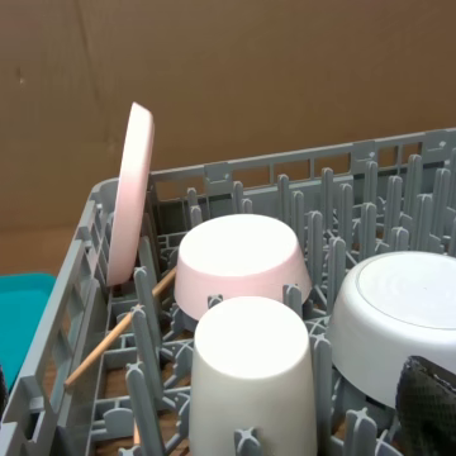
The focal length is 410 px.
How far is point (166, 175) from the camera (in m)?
0.502
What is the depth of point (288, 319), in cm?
21.0
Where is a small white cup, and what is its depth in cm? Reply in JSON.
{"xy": [251, 366], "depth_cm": 18.7}
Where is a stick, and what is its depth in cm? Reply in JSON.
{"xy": [167, 279], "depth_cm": 38.0}
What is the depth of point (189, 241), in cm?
34.9
